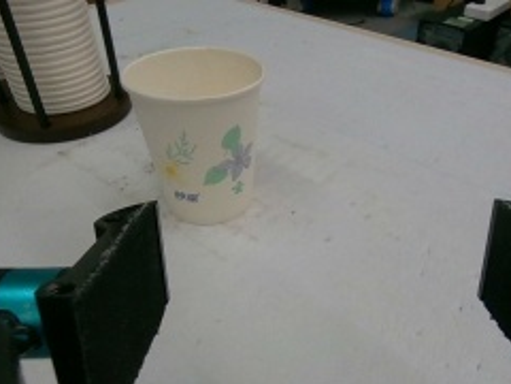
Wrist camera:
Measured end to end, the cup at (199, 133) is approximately 9.9cm.
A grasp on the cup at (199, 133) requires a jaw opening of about 5.9cm.
